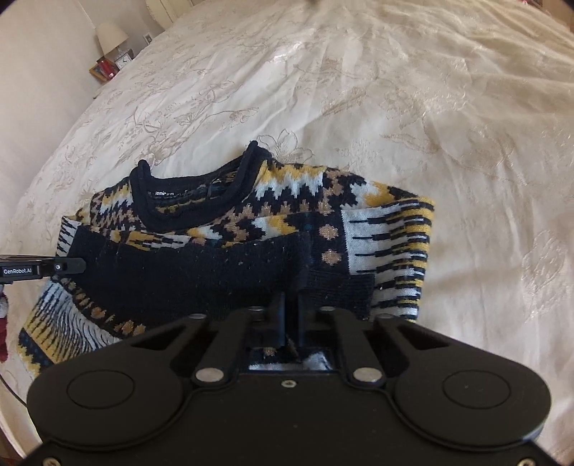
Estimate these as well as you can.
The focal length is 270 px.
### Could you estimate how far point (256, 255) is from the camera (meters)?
Roughly 0.186 metres.

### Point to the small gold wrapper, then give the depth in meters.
This photo doesn't show any small gold wrapper.

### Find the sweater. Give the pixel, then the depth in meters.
(305, 200), 0.201 metres

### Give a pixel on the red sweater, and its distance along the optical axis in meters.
I can't spot any red sweater.

